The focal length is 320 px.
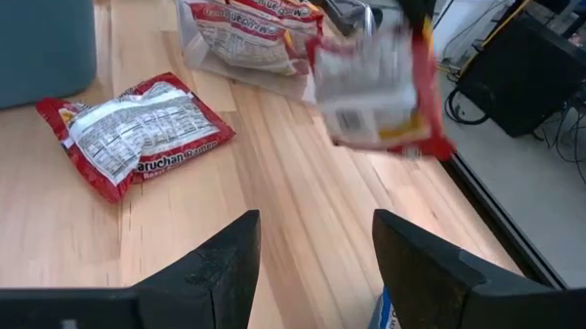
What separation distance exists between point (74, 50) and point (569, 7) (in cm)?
413.4

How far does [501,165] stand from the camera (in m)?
1.858

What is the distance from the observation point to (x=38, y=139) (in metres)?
0.292

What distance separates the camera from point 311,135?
399 millimetres

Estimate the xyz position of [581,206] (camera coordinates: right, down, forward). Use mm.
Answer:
(1662, 241, 1813)

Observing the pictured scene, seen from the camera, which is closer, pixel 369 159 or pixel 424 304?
pixel 424 304

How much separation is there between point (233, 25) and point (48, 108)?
206 millimetres

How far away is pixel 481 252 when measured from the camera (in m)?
0.351

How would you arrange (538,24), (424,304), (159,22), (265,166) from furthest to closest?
1. (538,24)
2. (159,22)
3. (265,166)
4. (424,304)

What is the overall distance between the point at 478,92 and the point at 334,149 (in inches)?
84.50

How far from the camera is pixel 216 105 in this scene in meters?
0.388

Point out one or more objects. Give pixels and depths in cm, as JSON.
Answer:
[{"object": "red glossy plastic noodle packet", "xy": [379, 85], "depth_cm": 24.4}]

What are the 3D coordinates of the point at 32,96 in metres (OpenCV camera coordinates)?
(-0.258, -0.068, 0.312)

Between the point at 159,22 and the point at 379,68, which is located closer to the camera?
the point at 379,68

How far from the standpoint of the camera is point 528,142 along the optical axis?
6.947 feet

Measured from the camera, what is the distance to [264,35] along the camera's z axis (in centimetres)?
36.9

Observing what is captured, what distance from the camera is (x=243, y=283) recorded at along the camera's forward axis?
80 mm

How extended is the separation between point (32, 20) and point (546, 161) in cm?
254.6
